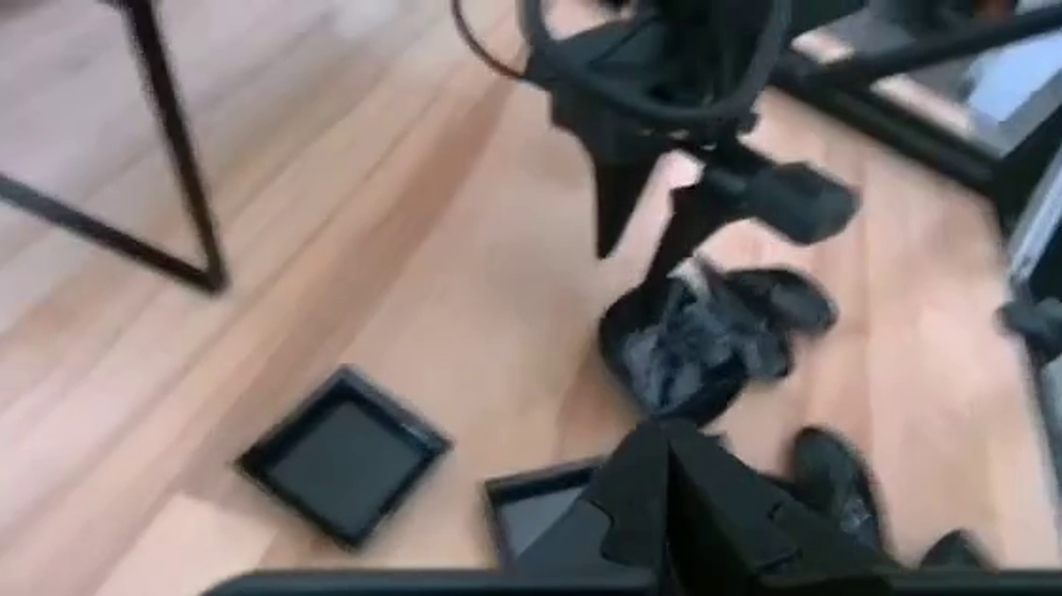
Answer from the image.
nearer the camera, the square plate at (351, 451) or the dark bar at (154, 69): the dark bar
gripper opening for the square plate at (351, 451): 2.4 inches
